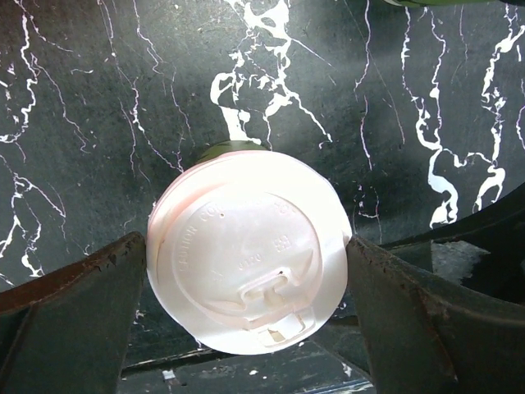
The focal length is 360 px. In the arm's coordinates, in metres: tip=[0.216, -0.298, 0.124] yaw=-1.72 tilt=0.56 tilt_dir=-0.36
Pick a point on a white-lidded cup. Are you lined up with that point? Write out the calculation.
White-lidded cup: at (250, 227)
Where the gripper would land: (244, 242)
Error right in the image ≈ 0.001 m
Error up in the image ≈ 0.010 m
Image right, in the arm's axes = (cos(yaw), sin(yaw)) = (cos(-1.72), sin(-1.72)) = (-0.149, -0.989)
Image up, in the arm's axes = (-sin(yaw), cos(yaw)) = (0.989, -0.149)
Move = error right * image right + error up * image up = 0.001 * (-0.149, -0.989) + 0.010 * (0.989, -0.149) = (0.010, -0.002) m
Goal = tip + move = (0.216, -0.298) + (0.010, -0.002) = (0.226, -0.300) m
Distance to move = sqrt(0.010^2 + (-0.002)^2) = 0.010 m
Lined up (within 0.02 m)? 0.010 < 0.02, so yes
